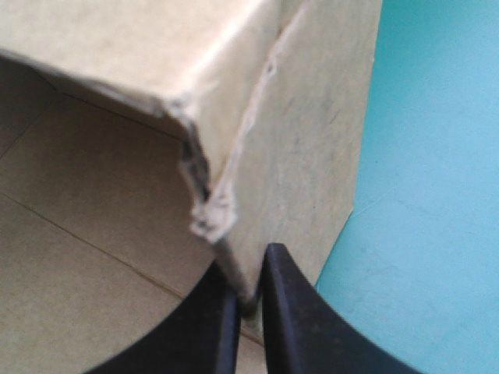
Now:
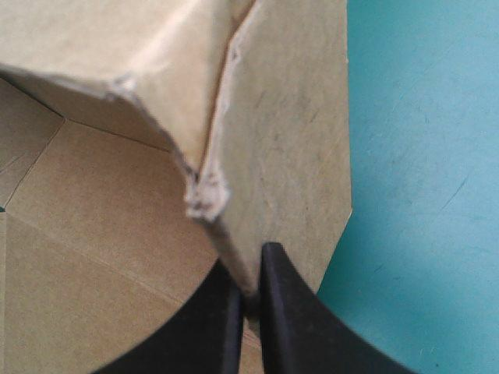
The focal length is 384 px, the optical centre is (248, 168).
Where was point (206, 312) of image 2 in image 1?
on the gripper
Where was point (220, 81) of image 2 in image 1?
moved
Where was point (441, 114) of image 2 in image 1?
[335, 293]
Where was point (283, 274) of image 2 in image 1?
on the gripper
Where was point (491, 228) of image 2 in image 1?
out of view
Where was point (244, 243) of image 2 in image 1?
moved
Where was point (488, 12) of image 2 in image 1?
[413, 187]
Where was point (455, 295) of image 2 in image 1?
out of view
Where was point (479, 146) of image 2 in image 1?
hidden
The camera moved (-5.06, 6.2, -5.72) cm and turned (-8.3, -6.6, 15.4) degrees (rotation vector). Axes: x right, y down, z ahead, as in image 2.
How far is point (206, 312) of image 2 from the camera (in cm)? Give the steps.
In image 1: it moves with the camera, so can't triangulate
Depth by eye ≈ 7.9 cm
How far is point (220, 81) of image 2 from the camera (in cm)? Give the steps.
In image 1: it moved, so can't triangulate
Depth by eye ≈ 8.5 cm
